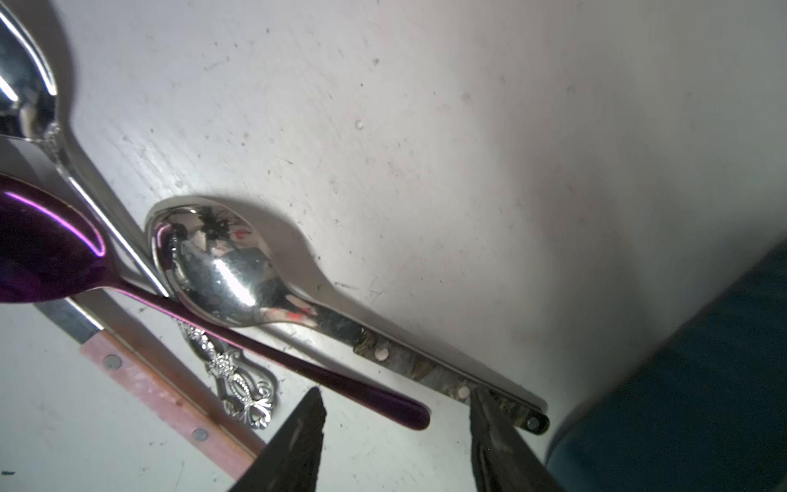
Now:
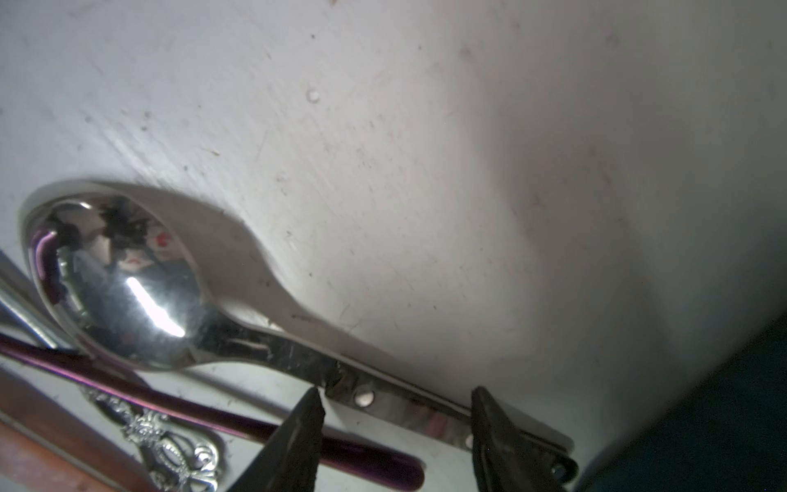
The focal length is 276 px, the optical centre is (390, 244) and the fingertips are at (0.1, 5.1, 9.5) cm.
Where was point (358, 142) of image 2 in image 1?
[389, 157]
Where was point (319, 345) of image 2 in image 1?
[350, 313]
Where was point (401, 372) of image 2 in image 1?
[412, 333]
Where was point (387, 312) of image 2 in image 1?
[404, 283]
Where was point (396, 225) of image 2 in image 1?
[413, 217]
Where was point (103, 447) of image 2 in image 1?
[190, 379]
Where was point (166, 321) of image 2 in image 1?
[241, 291]
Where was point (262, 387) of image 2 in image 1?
[309, 339]
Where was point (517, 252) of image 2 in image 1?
[504, 241]
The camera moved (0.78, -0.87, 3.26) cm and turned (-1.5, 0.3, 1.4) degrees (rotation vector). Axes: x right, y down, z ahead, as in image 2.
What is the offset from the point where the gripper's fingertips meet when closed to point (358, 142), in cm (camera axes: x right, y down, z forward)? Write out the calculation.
Same point in image 1: (389, 157)
Lens distortion: small
Corrected for the turn = (389, 157) rotated by (1.5, -0.3, -1.4) degrees = (385, 149)
Shift in x = 385 − 358 = 27 px
Pixels from centre = 385 − 390 = -5 px
Depth = (focal length × move right − pixels from centre × move ahead) / shift = (276 × 0.78 − (-5) × 3.26) / 27 = (215.28 − (-16.3)) / 27 = 231.58 / 27 = 8.6 cm
Right of the camera ≈ -1.0 cm
Down from the camera ≈ -3.0 cm
From the fingertips = (right, down, depth) − fingertips = (-1.0, -3.0, 8.6) − (0.1, 5.1, 9.5) = (-1.1, -8.1, -0.9) cm
Between the fingers? no
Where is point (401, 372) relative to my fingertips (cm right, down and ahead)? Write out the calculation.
Same point in image 1: (412, 333)
Lens distortion: small
Corrected for the turn = (412, 333) rotated by (1.5, -0.3, -1.4) degrees = (412, 325)
Shift in y = 325 − 372 = -47 px
Pixels from centre = 325 − 244 = 81 px
Depth = (focal length × move down − pixels from centre × move ahead) / shift = (276 × (-0.87) − 81 × 3.26) / (-47) = (-240.12 − 264.06) / (-47) = -504.18 / (-47) = 10.7 cm
Right of the camera ≈ 0.4 cm
Down from the camera ≈ 4.6 cm
From the fingertips = (right, down, depth) − fingertips = (0.4, 4.6, 10.7) − (0.1, 5.1, 9.5) = (0.3, -0.5, 1.2) cm
Between the fingers? maybe
